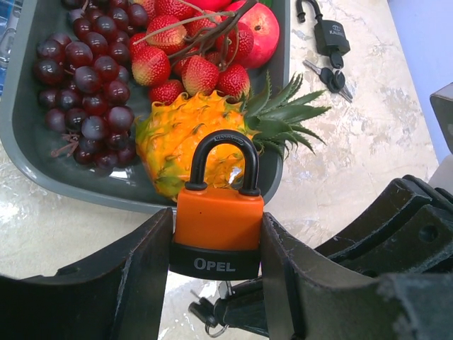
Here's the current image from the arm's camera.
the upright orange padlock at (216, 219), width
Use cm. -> ~4.0 cm
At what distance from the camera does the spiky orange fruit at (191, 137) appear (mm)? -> ~220 mm
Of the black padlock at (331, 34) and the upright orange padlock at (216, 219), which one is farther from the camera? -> The black padlock
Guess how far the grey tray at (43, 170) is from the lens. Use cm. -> ~22.2 cm
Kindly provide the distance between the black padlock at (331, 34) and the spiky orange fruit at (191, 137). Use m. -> ~0.350 m
